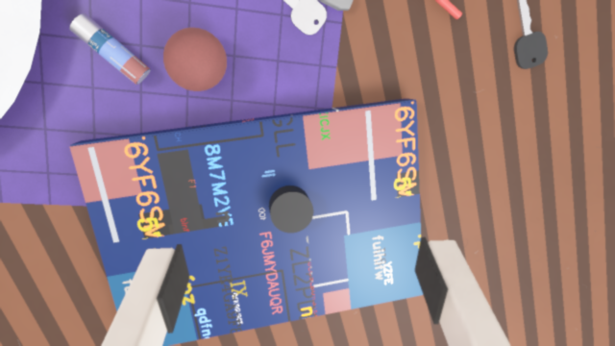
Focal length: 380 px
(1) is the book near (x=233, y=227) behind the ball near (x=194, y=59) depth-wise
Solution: yes
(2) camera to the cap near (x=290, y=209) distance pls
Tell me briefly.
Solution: About 10.5 inches.
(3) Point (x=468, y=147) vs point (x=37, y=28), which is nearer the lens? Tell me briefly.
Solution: Should be point (x=37, y=28).
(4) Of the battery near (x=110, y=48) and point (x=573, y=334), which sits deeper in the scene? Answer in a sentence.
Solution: I think point (x=573, y=334).
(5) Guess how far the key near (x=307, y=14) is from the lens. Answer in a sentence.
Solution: I'd say 10.5 inches.
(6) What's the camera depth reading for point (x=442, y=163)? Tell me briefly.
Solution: Roughly 12.4 inches.
